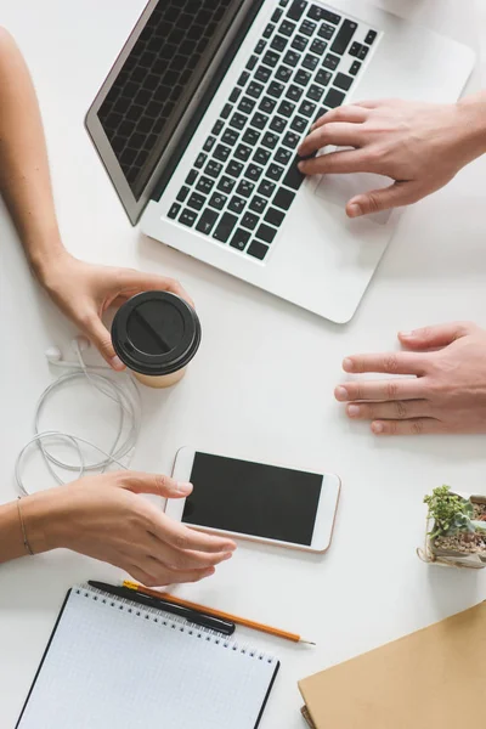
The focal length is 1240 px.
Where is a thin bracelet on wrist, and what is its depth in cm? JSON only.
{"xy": [23, 529], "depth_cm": 103.2}
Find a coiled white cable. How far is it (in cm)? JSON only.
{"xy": [125, 422], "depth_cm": 107.2}
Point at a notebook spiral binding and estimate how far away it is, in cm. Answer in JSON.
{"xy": [170, 622], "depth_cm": 103.1}
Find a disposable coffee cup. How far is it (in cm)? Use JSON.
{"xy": [156, 337], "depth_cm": 101.1}
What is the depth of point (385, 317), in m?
1.087
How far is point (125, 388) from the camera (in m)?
1.081
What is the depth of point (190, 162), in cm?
109.9
